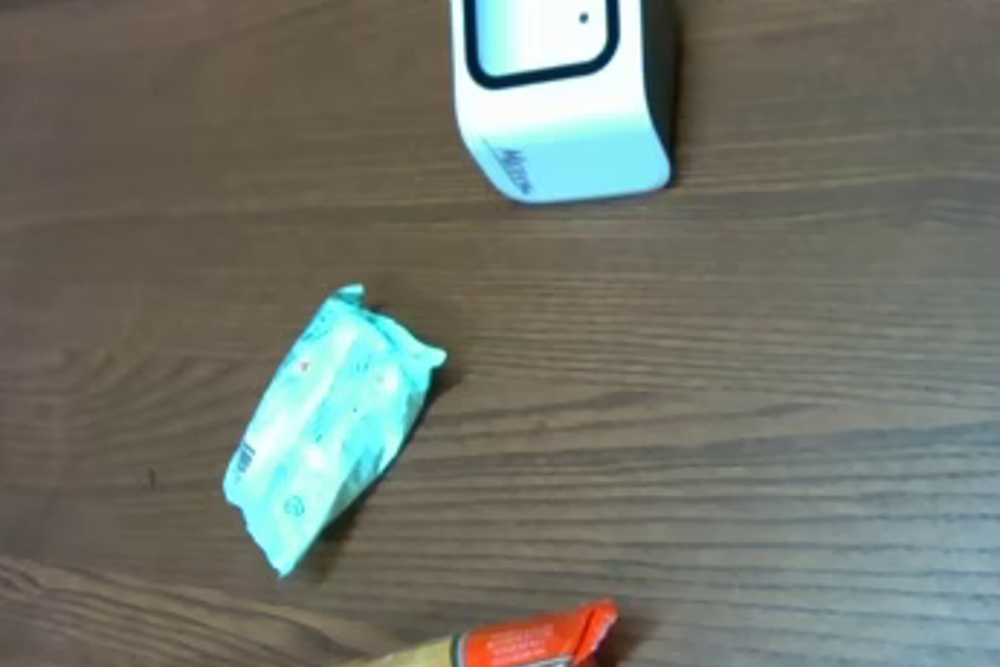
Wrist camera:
The teal packet lies at roughly 43.9 centimetres from the camera.
The longest measurement of the teal packet is around 12.2 centimetres.
The teal packet has a width of 6.9 centimetres.
